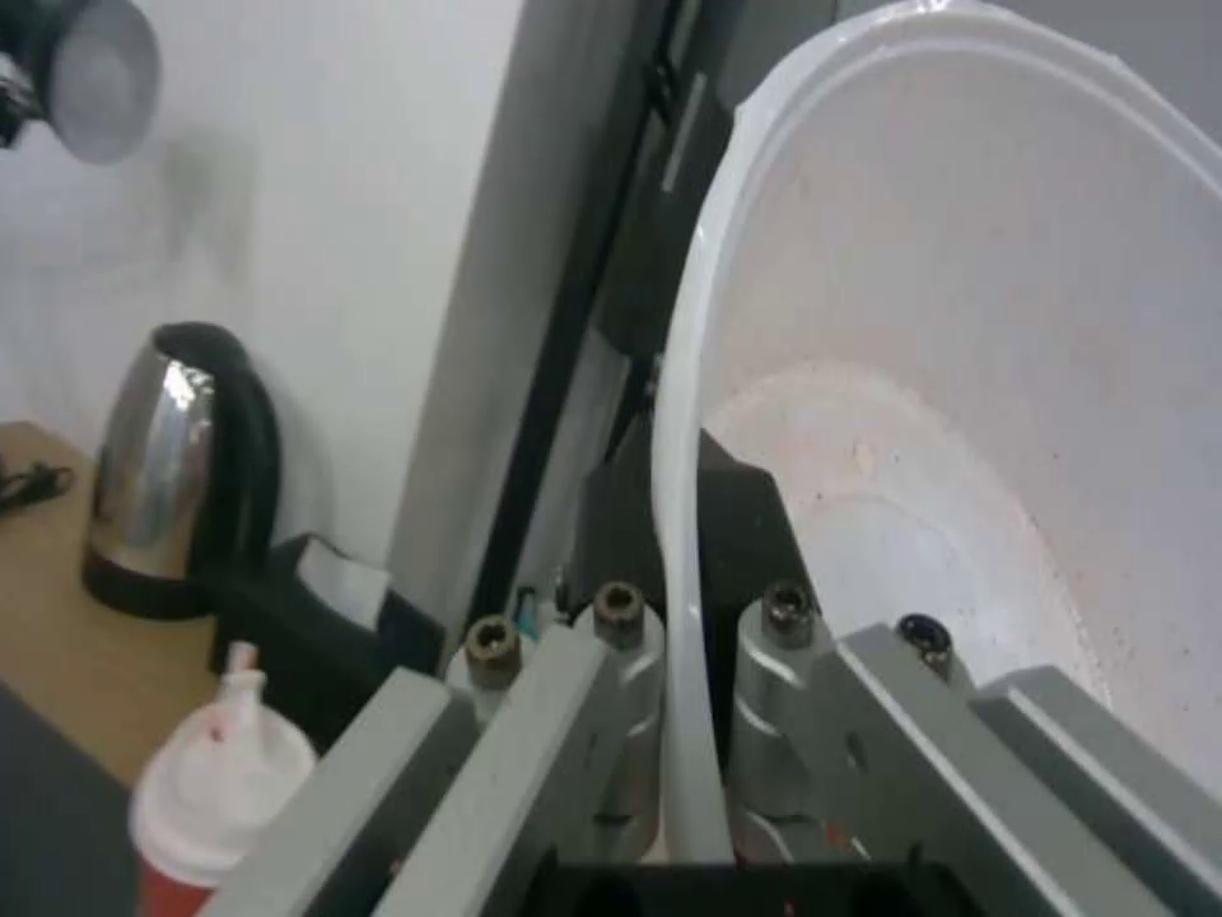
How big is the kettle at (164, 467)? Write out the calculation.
True size ≈ 19.5 cm
Edges: (98, 458), (279, 485)
Size in pixels = √((279 - 98)² + (485 - 458)²) = 183 px
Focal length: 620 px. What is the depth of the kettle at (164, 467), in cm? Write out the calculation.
Depth = focal length · true size / size in pixels = 620 · 19.5 / 183 = 66.1 cm
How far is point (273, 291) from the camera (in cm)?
75.2
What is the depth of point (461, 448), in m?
0.800
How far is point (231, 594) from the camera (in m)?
0.629
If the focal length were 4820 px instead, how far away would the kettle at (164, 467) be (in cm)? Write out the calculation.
Depth = focal length · true size / size in pixels = 4820 · 19.5 / 183 = 513.6 cm
